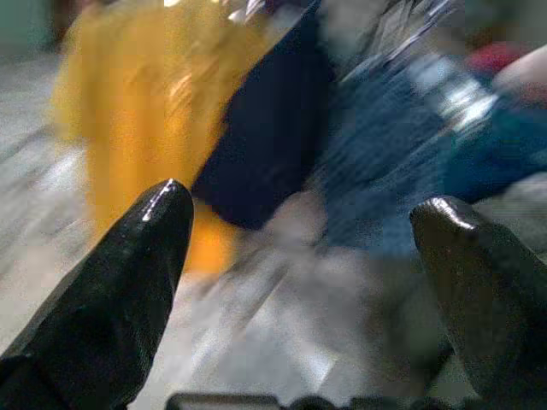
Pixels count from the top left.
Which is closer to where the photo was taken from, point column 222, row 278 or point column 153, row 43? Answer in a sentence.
It looks like point column 153, row 43 is nearer.

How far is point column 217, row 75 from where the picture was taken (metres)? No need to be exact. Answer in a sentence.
Its depth is about 0.58 m.

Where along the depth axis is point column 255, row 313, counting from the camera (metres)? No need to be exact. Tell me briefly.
Roughly 1.02 m.

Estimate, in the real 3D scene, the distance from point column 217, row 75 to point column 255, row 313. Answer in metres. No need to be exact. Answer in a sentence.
I'd say 0.70 m.

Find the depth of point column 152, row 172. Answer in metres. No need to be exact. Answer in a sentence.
That's 0.62 m.

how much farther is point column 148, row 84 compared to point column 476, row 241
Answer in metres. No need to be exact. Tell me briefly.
0.48 m more distance.

